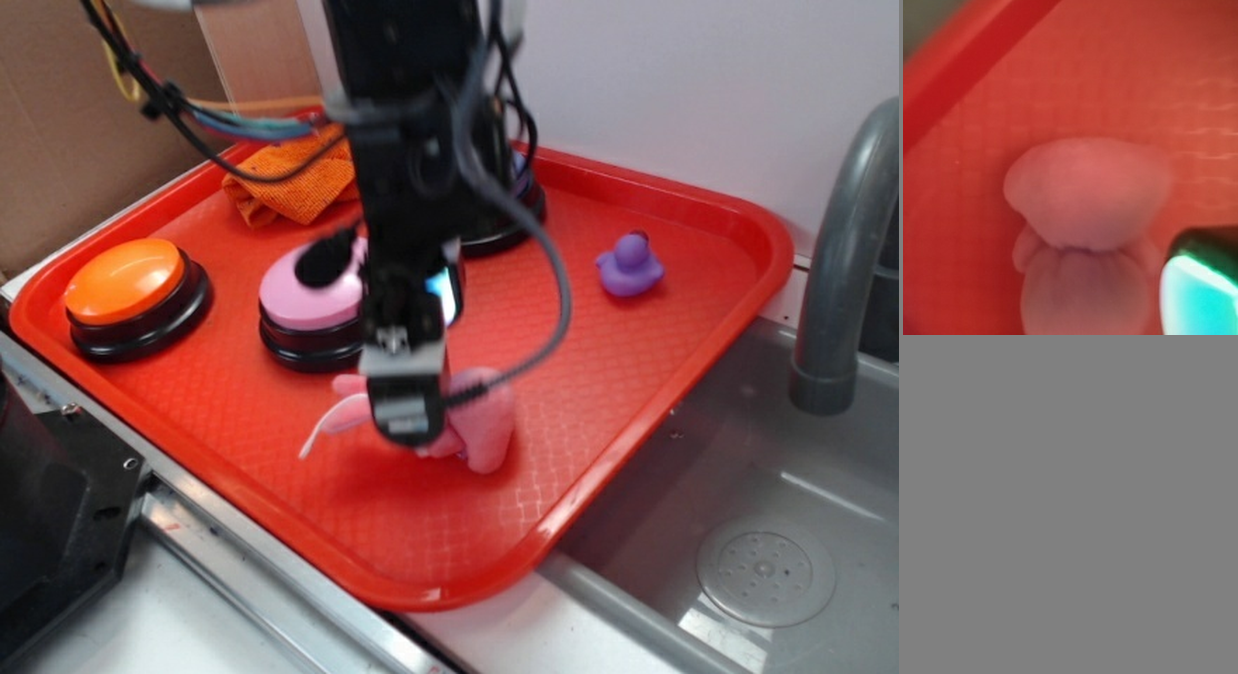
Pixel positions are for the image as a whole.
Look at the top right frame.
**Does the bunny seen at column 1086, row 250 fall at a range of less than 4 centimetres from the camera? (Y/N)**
N

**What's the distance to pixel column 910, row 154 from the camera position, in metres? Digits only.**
0.123

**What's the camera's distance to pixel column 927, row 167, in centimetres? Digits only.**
12.4

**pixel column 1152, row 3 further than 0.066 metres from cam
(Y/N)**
Y

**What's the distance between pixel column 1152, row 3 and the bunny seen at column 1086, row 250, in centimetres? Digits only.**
8.4

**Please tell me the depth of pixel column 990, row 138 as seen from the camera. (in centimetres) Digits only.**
12.3

